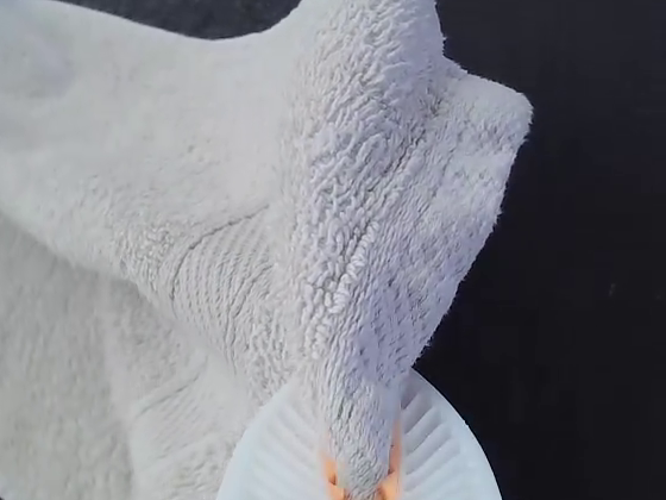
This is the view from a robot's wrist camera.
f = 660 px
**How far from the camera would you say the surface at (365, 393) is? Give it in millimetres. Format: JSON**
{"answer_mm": 121}

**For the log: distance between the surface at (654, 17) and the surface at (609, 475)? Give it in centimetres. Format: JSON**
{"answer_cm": 16.0}

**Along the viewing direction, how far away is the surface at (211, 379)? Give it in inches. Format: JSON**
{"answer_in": 7.7}

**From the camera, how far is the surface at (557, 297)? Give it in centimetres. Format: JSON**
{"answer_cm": 18.2}

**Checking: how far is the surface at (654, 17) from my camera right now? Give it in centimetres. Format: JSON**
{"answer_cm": 19.8}

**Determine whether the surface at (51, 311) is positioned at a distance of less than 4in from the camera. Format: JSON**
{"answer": false}

